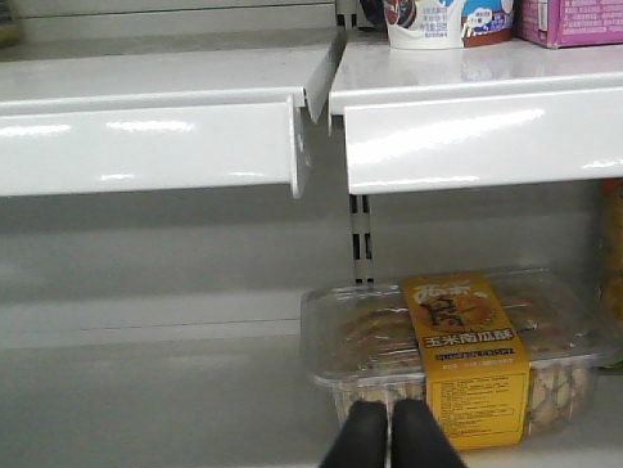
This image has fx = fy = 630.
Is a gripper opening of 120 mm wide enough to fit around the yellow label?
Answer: Yes
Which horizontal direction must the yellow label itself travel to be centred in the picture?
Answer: Left
